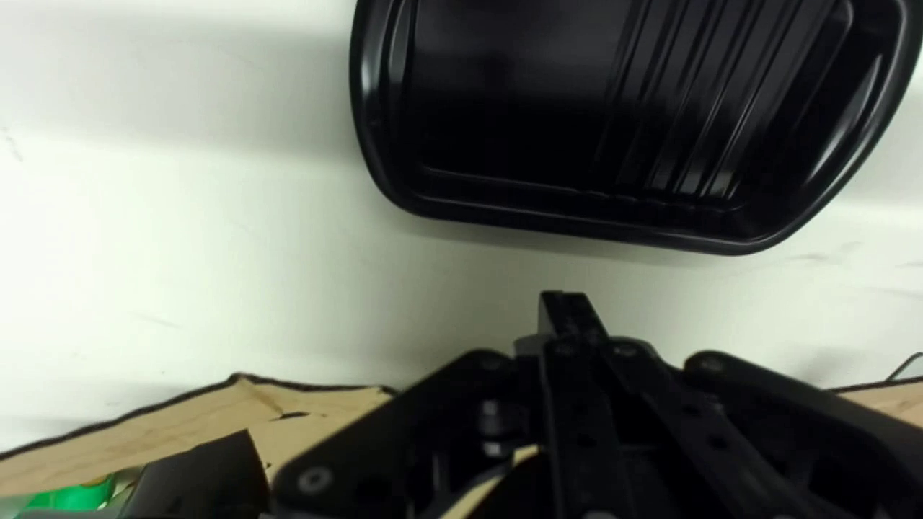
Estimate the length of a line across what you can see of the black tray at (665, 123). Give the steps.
Real size ≈ 25.3 cm
Edges: (357, 126), (885, 126)
Apparent size = 885 - 357 = 528 px
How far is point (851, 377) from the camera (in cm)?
41.2
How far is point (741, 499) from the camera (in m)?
0.074
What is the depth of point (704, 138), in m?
0.288
